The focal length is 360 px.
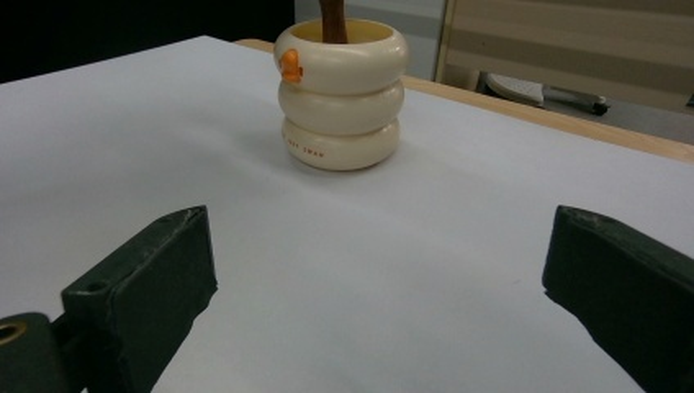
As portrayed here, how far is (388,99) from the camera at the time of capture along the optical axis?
266 millimetres

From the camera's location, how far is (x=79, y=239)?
0.749 ft

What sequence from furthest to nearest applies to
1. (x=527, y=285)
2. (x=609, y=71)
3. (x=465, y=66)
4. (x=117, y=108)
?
1. (x=465, y=66)
2. (x=609, y=71)
3. (x=117, y=108)
4. (x=527, y=285)

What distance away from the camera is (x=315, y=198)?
0.267 m

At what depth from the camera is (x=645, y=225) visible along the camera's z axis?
250mm

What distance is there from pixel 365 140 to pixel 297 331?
15.4 cm

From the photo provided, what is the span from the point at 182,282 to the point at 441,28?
1.493m

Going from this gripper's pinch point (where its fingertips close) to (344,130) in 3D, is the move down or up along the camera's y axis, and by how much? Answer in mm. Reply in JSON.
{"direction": "up", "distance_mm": 58}

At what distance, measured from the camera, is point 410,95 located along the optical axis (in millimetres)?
427

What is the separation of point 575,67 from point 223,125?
1272 millimetres

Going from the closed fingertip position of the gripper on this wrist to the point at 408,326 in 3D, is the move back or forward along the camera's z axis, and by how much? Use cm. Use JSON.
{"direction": "forward", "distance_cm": 7.3}

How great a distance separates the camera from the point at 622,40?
107.3cm

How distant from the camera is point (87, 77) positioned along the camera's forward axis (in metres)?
0.449

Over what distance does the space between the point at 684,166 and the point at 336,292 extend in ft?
1.105

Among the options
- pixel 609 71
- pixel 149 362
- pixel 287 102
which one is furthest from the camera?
pixel 609 71

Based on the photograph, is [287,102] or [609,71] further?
[609,71]

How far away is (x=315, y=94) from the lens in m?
0.254

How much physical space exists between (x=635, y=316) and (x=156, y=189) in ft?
0.945

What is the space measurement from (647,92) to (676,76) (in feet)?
0.246

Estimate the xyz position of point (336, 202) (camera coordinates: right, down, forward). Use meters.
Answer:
(-0.007, 0.004, 0.265)

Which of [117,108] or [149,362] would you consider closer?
[149,362]

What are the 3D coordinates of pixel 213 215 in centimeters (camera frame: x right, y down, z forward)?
(-9.3, 1.3, 25.0)

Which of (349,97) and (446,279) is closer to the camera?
(446,279)

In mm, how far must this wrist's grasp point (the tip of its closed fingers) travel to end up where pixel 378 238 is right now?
126

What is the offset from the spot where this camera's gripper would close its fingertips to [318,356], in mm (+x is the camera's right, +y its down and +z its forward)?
(-22, 69, 59)

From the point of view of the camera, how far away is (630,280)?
72 mm

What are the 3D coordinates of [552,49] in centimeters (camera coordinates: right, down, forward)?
(70.0, -49.9, 119.3)
